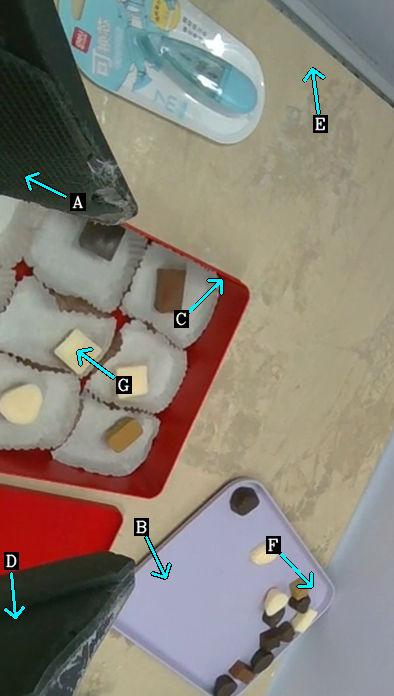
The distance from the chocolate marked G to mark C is 13.7 centimeters.
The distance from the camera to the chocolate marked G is 43.7 centimeters.
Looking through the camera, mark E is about 49.0 centimeters away.
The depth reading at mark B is 57.3 centimeters.
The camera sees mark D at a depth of 10.6 centimeters.
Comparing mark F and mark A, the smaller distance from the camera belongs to mark A.
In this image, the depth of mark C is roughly 48.4 centimeters.
